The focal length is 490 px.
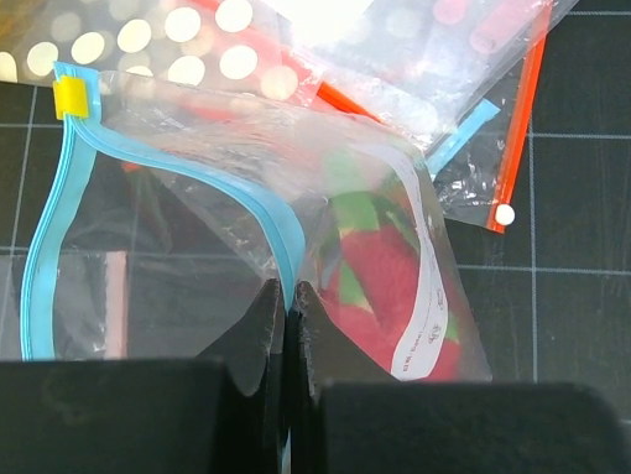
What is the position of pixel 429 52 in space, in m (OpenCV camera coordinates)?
(0.092, -0.149, 0.395)

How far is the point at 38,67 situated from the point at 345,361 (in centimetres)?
41.7

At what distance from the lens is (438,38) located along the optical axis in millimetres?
396

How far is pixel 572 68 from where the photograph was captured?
1.310 ft

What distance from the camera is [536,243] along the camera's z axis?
378mm

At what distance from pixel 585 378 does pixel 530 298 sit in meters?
0.07

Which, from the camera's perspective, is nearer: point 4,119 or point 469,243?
point 469,243

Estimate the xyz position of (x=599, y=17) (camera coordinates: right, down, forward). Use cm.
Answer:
(23.4, -18.1, 40.5)

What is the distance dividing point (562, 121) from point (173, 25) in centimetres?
31.9

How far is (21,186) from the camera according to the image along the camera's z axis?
398 millimetres

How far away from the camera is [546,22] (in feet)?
1.28

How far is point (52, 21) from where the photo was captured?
0.41 metres

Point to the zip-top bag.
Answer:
(183, 225)

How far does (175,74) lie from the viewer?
37.1cm

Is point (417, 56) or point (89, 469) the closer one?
point (89, 469)

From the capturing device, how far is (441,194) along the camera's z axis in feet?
1.26

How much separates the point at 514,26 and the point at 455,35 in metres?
0.05

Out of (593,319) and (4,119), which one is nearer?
(593,319)
